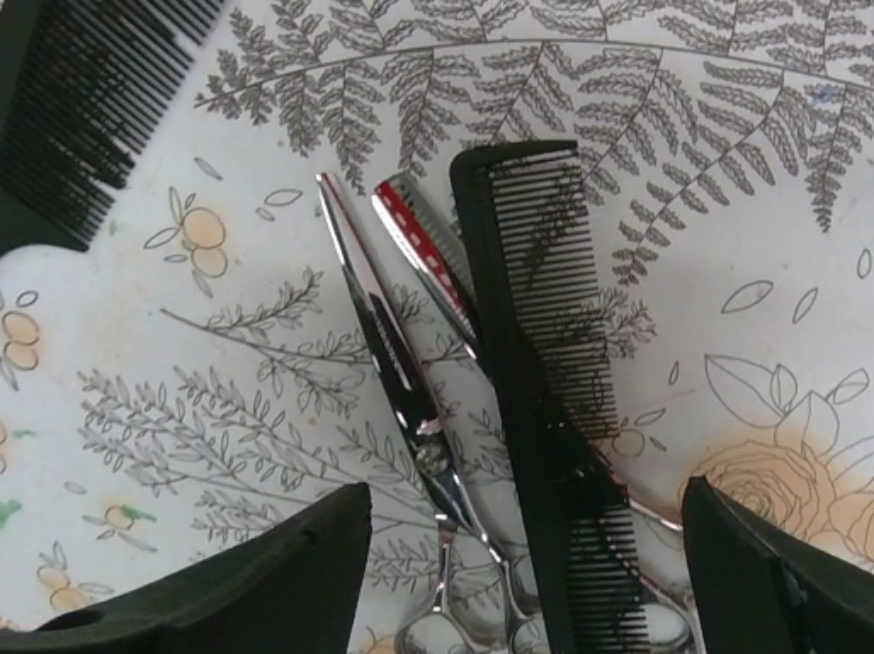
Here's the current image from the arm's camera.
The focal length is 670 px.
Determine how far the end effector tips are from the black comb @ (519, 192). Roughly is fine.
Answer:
Around 0.07 m to the black comb @ (519, 192).
